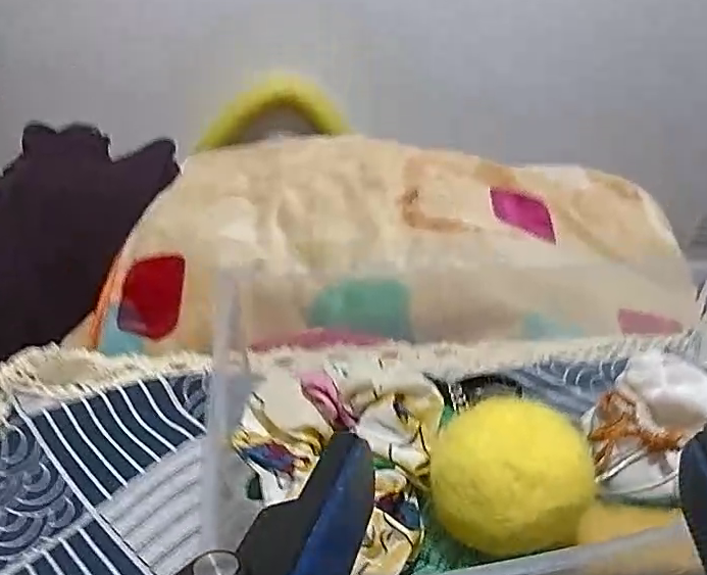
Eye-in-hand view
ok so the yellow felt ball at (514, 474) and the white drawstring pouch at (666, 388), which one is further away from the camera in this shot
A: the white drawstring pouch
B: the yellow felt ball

A

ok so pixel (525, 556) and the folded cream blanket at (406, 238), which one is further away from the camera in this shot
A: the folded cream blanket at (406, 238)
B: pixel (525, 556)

A

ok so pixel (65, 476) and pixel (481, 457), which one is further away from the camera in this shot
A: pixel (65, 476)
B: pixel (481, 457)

A

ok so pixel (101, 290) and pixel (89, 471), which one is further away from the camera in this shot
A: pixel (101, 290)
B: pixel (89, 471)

A

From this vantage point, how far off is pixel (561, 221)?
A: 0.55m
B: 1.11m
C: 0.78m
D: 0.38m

C

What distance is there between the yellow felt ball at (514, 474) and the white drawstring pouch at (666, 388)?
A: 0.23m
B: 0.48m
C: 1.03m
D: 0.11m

D

